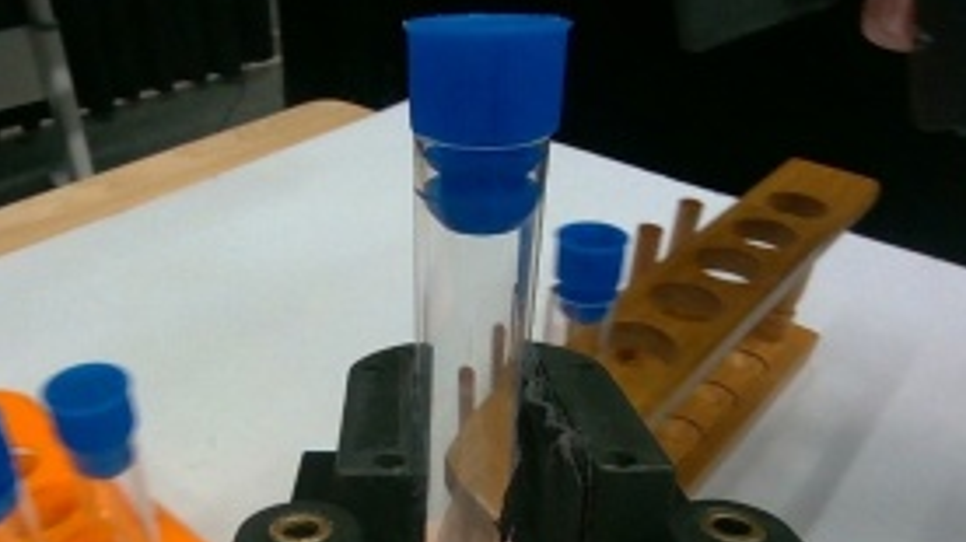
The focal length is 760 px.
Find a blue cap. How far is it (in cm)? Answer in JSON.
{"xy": [85, 393], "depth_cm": 14.4}
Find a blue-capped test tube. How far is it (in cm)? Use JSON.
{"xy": [484, 57], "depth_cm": 6.2}
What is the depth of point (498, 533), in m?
0.091
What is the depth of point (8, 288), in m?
0.382
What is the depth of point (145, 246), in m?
0.416
